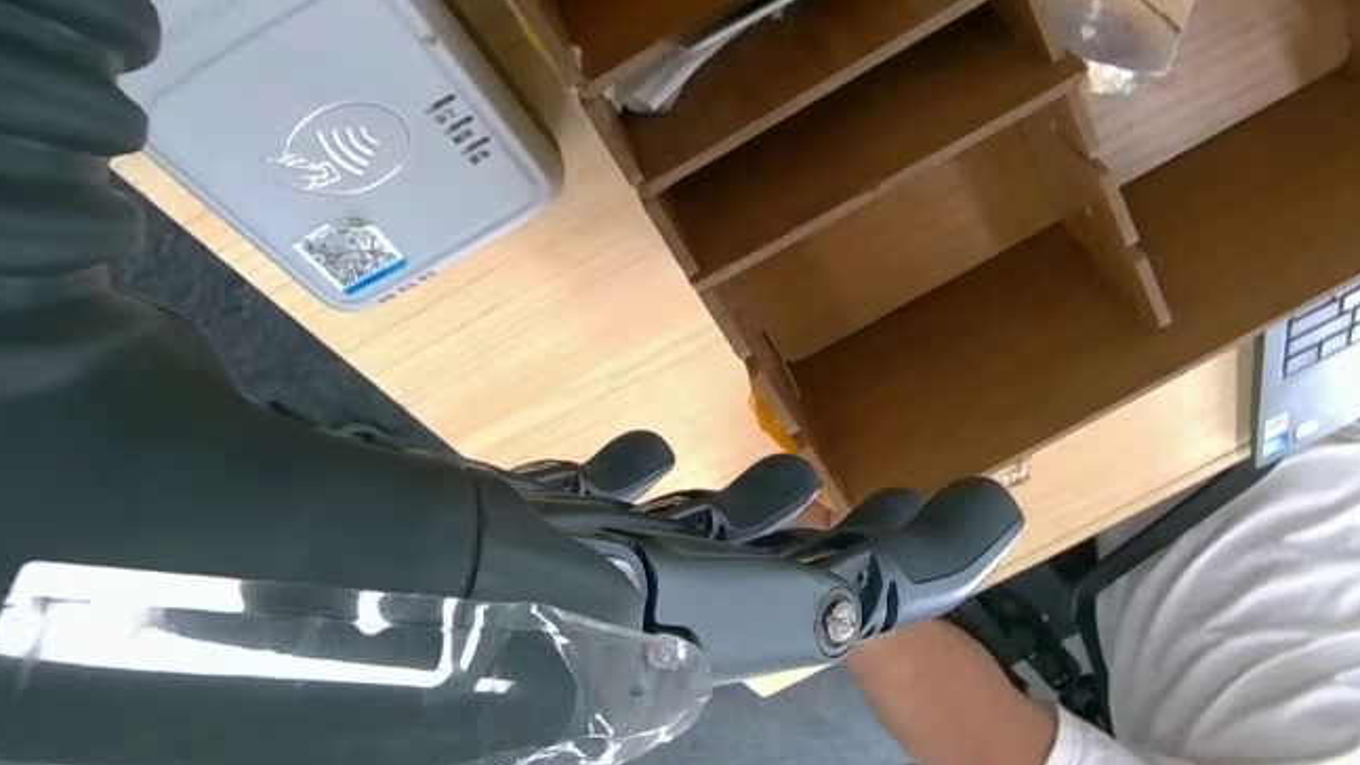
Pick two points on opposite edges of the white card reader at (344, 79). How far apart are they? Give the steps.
Actual span ≈ 8.3 cm
Edge pixels: (196, 190), (442, 7)
Apparent span = √((442 - 196)² + (190 - 7)²) = 307 px
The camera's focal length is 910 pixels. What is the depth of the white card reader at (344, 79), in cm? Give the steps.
Distance = focal length · actual span / apparent span = 910 · 8.3 / 307 = 24.6 cm
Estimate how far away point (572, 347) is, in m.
0.357
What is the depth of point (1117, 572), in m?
0.804
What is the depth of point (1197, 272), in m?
0.240
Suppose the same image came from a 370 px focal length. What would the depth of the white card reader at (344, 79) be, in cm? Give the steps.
Distance = focal length · actual span / apparent span = 370 · 8.3 / 307 = 10.0 cm
